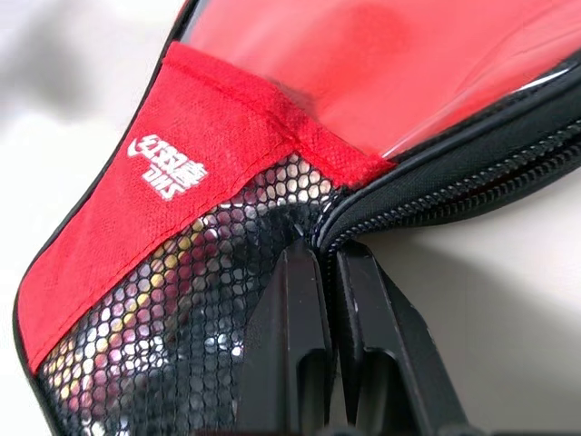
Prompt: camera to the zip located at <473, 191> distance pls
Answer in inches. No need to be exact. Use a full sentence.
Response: From the viewpoint of this photo, the zip located at <473, 191> is 3 inches away.

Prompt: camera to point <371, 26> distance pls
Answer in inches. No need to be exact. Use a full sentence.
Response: From the viewpoint of this photo, point <371, 26> is 4 inches away.

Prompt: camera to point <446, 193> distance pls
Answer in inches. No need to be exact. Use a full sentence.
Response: From the viewpoint of this photo, point <446, 193> is 3 inches away.

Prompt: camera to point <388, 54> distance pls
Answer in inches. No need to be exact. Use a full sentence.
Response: From the viewpoint of this photo, point <388, 54> is 4 inches away.

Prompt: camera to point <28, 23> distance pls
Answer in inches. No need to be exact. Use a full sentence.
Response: From the viewpoint of this photo, point <28, 23> is 10 inches away.

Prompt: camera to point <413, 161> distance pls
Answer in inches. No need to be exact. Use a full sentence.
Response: From the viewpoint of this photo, point <413, 161> is 3 inches away.

